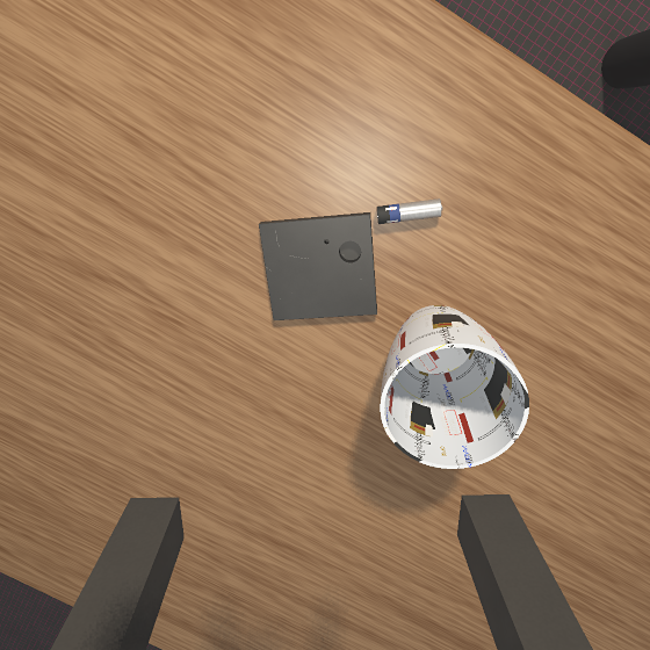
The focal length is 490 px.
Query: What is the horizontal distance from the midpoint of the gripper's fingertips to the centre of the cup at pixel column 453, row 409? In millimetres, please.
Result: roughly 103 millimeters
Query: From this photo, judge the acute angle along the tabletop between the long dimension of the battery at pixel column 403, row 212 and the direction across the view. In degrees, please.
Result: roughly 8 deg
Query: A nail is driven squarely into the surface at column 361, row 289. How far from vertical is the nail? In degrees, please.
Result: roughly 0 deg
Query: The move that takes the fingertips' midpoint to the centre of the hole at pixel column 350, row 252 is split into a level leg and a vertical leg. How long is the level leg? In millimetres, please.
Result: roughly 10 millimeters
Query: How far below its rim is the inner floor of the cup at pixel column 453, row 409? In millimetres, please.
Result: roughly 110 millimeters
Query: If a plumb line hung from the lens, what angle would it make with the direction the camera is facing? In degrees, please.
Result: roughly 23 deg
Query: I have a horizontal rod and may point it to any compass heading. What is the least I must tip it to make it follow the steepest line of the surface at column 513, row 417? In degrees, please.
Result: roughly 88 deg
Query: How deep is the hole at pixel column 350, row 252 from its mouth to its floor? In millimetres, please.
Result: roughly 8 millimeters
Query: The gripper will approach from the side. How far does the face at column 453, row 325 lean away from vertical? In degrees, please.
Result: roughly 5 deg
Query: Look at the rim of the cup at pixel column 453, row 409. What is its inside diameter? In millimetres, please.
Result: roughly 92 millimeters
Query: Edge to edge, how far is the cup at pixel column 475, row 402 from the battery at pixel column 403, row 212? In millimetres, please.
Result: roughly 73 millimeters
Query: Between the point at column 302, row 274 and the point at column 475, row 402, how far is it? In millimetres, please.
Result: roughly 177 millimeters
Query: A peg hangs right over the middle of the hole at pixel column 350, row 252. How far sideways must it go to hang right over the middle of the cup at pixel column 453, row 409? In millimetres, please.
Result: roughly 111 millimeters
